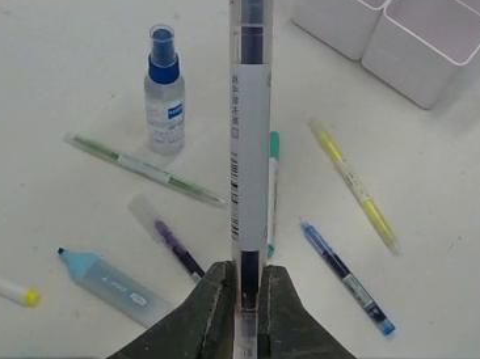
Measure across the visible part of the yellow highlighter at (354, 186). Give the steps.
Real size ≈ 15.3 cm
Edge pixels: (312, 120), (398, 253)
Size in the image = √((398 − 312)² + (253 − 120)²) = 158 px
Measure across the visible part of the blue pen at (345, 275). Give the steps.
Real size ≈ 11.7 cm
Edge pixels: (303, 222), (391, 333)
Size in the image = √((391 − 303)² + (333 − 222)²) = 142 px
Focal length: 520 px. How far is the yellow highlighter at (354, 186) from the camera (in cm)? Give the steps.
Depth = focal length × real size ÷ size in the image = 520 × 15.3 ÷ 158 = 50.4 cm
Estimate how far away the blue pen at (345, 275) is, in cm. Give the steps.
Depth = focal length × real size ÷ size in the image = 520 × 11.7 ÷ 142 = 42.8 cm
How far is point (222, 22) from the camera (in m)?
0.546
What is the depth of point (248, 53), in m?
0.119
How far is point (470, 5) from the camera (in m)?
0.527
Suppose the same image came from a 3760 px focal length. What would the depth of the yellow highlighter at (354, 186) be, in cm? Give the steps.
Depth = focal length × real size ÷ size in the image = 3760 × 15.3 ÷ 158 = 364.1 cm
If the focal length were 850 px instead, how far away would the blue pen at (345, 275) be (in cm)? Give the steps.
Depth = focal length × real size ÷ size in the image = 850 × 11.7 ÷ 142 = 70.0 cm
